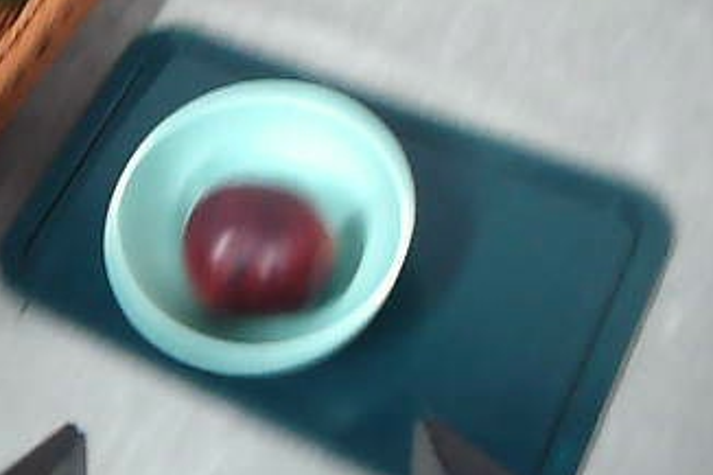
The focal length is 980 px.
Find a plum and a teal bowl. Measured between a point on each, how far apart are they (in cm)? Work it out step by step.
Plum: at (256, 248), depth ≈ 37.7 cm
Teal bowl: at (160, 174), depth ≈ 41.3 cm
Gap in the image plane ≈ 5.0 cm
Depth gap = 41.3 − 37.7 = 3.6 cm
Straight-line distance = √(gap in the image plane² + depth gap²) = √(5.0² + 3.6²) = 6.2 cm
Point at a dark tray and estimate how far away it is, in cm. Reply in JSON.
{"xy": [536, 285], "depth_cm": 41.2}
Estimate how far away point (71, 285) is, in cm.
44.8
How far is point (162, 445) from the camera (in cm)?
41.3
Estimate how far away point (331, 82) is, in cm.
47.0
